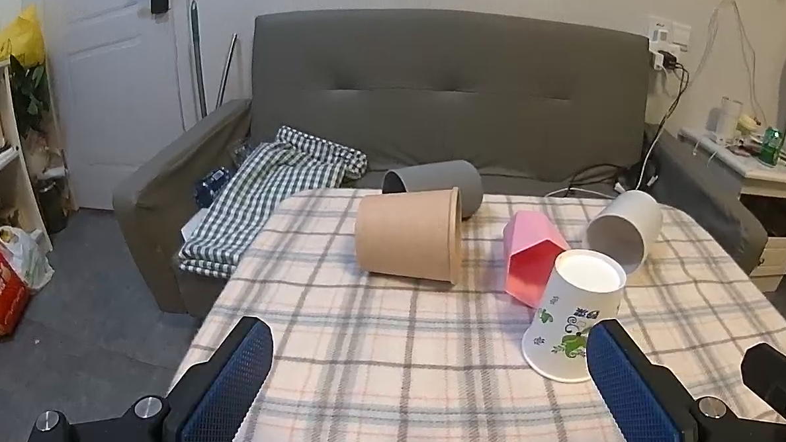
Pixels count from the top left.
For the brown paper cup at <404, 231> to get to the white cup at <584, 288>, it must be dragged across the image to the right.
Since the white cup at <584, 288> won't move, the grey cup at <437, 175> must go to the right in the image to meet it.
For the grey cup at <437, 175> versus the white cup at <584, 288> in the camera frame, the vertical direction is up.
